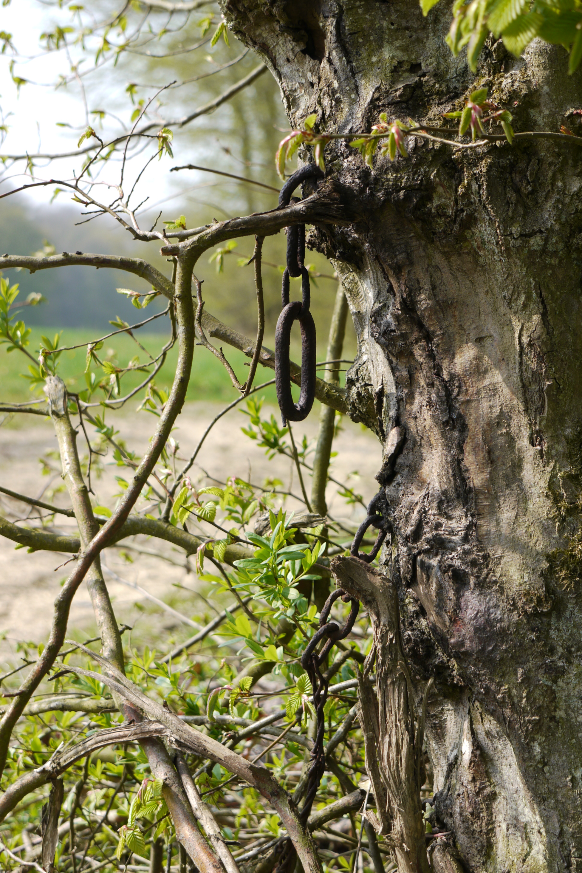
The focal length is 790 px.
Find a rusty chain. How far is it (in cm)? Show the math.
Location: (296, 313)
Edges: (293, 421), (298, 169)
Span in the image = sqrt((298 - 293)^2 + (421 - 169)^2) = 252 px
Physical span ≈ 25.1 cm
Depth = focal length * physical span / span in the image = 790 * 25.1 / 252 = 78.7 cm
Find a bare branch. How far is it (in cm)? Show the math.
Location: (277, 219)
Edges: (161, 250), (351, 198)
Span in the image = sqrt((351 - 161)^2 + (250 - 198)^2) = 197 px
Physical span ≈ 18.5 cm
Depth = focal length * physical span / span in the image = 790 * 18.5 / 197 = 74.2 cm
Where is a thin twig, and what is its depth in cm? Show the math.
Location: (258, 312)
Edges: (246, 395), (260, 236)
Span in the image = sqrt((260 - 246)^2 + (395 - 236)^2) = 160 px
Physical span ≈ 17.2 cm
Depth = focal length * physical span / span in the image = 790 * 17.2 / 160 = 84.9 cm
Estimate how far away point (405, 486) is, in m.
0.802
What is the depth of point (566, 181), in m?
0.729
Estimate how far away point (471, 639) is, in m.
0.738
